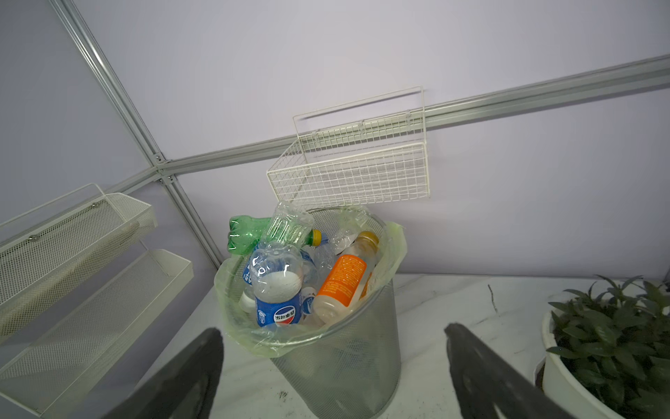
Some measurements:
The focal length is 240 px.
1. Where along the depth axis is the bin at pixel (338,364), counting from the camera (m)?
0.303 m.
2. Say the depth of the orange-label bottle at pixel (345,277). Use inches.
12.5 in.
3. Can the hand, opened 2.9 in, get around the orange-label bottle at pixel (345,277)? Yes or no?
Yes.
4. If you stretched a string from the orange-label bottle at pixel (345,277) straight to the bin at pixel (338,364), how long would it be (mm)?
103 mm.
